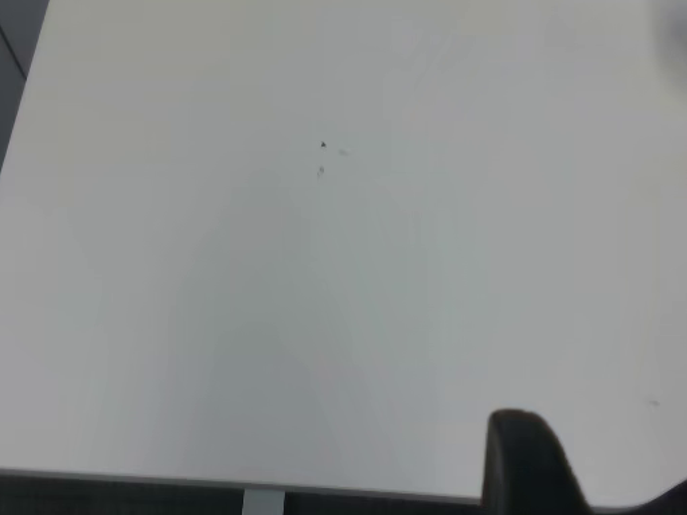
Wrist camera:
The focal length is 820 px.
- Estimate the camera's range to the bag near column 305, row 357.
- I don't see any bag in this image.
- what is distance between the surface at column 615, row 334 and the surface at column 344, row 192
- Approx. 189 millimetres.
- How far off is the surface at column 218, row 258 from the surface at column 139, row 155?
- Approx. 100 millimetres.
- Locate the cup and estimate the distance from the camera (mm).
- I can't tell, because I don't see any cup.
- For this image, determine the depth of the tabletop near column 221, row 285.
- Approx. 509 millimetres.
